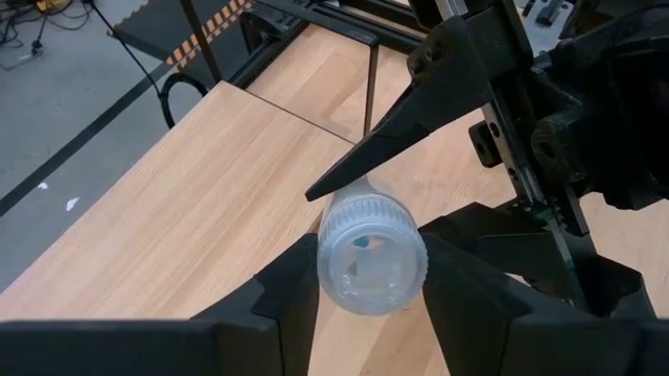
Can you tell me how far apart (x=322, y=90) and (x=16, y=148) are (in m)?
1.695

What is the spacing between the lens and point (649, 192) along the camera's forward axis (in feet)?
0.351

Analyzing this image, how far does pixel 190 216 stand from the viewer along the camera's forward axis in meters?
0.317

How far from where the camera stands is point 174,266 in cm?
29.4

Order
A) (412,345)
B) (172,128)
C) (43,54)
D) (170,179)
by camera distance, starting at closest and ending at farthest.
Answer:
1. (412,345)
2. (170,179)
3. (172,128)
4. (43,54)

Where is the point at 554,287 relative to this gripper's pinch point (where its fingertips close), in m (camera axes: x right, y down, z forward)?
(0.069, 0.016, 0.013)

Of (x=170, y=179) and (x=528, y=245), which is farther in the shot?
(x=170, y=179)

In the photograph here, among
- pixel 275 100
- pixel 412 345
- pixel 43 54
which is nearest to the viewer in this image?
pixel 412 345

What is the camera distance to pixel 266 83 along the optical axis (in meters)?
0.456

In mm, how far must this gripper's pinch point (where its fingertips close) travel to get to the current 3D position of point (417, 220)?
261

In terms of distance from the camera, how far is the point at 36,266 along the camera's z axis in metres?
0.292

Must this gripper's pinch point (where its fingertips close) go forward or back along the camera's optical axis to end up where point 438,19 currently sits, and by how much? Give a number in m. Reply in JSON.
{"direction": "forward", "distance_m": 0.038}

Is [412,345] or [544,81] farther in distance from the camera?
[412,345]

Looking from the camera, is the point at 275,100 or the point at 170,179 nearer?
the point at 170,179

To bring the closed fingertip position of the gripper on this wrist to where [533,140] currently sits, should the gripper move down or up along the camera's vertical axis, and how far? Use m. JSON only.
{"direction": "up", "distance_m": 0.037}

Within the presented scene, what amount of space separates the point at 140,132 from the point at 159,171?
1.331 metres

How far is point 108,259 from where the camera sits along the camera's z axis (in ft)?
0.973

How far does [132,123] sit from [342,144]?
1.478 meters

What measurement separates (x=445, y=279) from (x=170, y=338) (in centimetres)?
6.6

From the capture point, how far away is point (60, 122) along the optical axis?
1506 mm

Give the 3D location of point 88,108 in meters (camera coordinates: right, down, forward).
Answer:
(-1.145, -0.383, 1.540)

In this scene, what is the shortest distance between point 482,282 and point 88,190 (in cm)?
162.5

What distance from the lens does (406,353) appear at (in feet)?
0.980

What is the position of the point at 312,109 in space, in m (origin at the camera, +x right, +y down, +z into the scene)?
(-0.032, -0.105, 0.433)

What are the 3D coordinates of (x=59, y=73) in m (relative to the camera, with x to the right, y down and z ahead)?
(-1.374, -0.582, 1.653)

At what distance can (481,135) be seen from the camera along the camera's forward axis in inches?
6.01

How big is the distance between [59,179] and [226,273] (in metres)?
1.500
